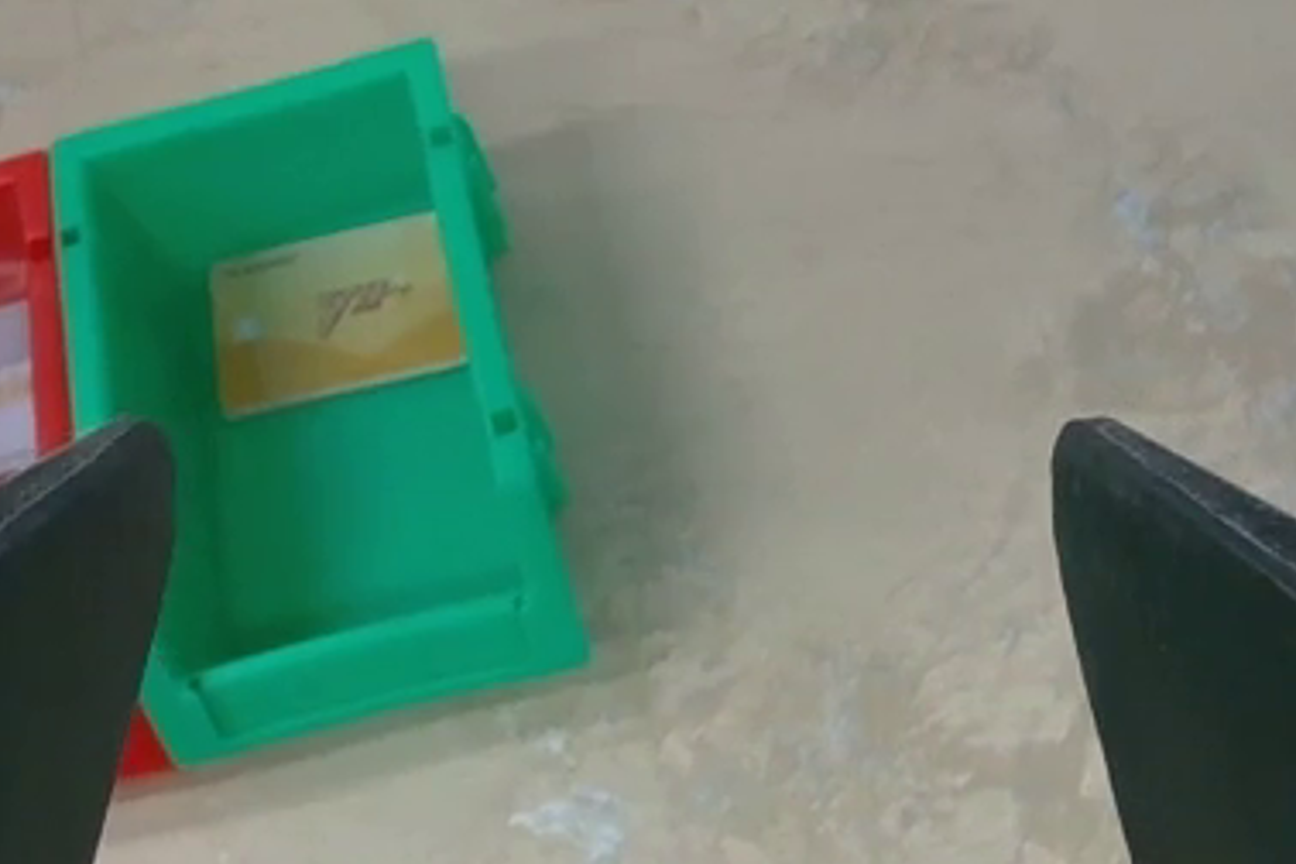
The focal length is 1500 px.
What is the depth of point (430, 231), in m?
0.50
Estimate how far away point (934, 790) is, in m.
0.41
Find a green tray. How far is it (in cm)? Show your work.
Position in the image: (368, 564)
Opposite edges: (234, 93), (382, 710)
Size in the image = √((382 − 234)² + (710 − 93)²) = 635 px
Real size ≈ 18.5 cm
Depth = focal length × real size / size in the image = 1500 × 18.5 / 635 = 43.7 cm
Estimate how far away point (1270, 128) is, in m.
0.47
